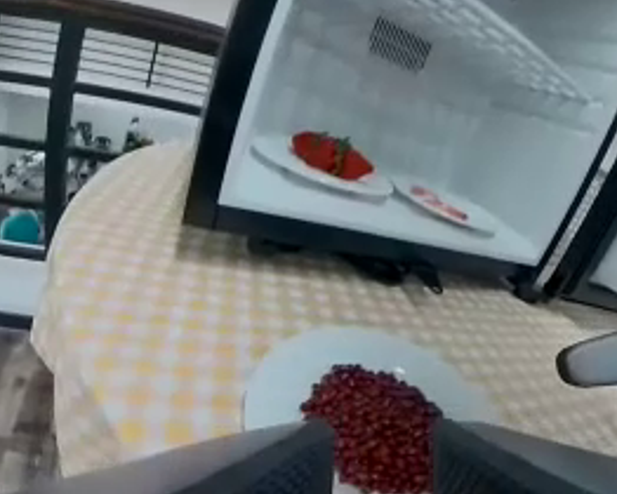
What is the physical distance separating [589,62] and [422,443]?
18.54 inches

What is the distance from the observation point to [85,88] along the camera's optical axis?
894 millimetres

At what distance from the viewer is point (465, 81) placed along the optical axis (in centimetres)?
46.3

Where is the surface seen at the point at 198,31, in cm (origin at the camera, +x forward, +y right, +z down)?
(85.1, -30.2, -55.5)

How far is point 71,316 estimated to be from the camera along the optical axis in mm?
204

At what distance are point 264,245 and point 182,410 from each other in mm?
162

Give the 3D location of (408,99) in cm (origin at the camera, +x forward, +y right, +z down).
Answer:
(46.2, 13.5, -20.8)

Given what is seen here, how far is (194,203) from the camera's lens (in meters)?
0.249

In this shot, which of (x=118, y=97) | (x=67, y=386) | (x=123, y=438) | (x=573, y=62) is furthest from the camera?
(x=118, y=97)

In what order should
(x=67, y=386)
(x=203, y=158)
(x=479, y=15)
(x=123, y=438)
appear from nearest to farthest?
(x=123, y=438)
(x=67, y=386)
(x=203, y=158)
(x=479, y=15)

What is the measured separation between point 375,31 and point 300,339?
15.43 inches

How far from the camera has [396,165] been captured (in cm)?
50.5

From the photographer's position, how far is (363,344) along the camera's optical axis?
0.778ft

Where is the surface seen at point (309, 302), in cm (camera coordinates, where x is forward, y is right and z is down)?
(28.6, 0.0, 4.5)

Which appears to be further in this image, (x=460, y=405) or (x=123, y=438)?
(x=460, y=405)

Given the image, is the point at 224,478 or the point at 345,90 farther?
the point at 345,90

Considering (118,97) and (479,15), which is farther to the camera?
(118,97)

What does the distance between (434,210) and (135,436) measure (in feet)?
1.068

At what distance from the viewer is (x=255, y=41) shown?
0.206 m

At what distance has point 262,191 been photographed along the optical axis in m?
0.281

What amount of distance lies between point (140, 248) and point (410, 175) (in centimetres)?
38.7

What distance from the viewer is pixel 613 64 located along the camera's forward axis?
295 millimetres

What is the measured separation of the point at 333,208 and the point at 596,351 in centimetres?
22.0
